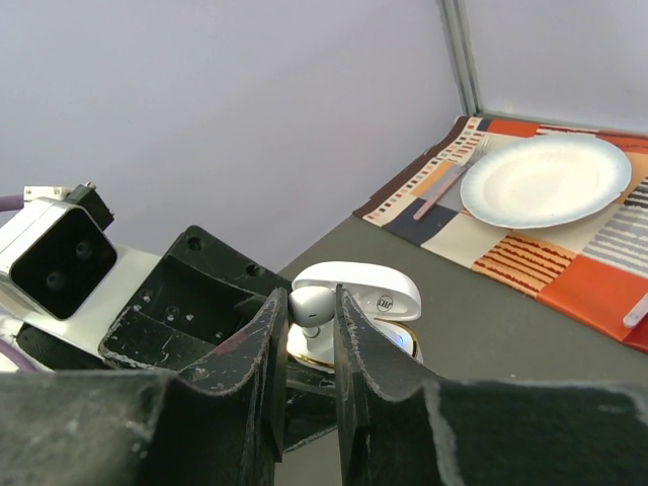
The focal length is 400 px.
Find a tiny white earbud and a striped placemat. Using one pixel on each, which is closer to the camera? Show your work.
Tiny white earbud: at (311, 304), depth: about 14.2 cm
Striped placemat: at (583, 267), depth: about 46.3 cm
Comparison: 14.2 < 46.3
Answer: tiny white earbud
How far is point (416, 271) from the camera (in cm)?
57.4
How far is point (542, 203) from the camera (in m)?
0.548
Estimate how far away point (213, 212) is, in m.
0.653
